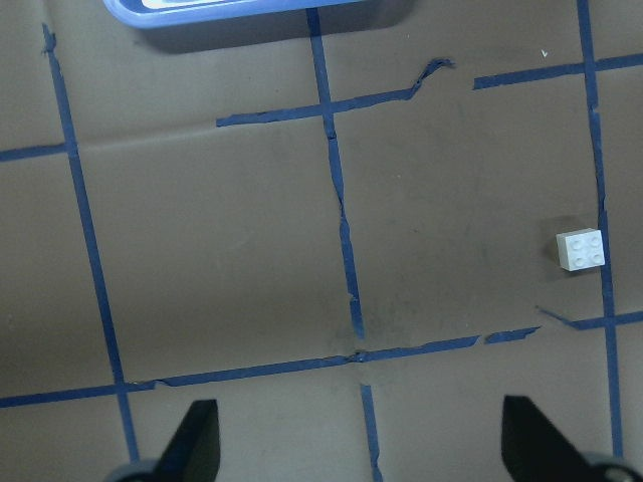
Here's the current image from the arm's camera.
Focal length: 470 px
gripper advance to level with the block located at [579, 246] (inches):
10.2
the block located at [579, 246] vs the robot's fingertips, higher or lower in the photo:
higher
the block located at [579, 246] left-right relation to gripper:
right
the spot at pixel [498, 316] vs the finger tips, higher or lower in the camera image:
higher
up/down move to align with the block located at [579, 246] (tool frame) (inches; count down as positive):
-1.0
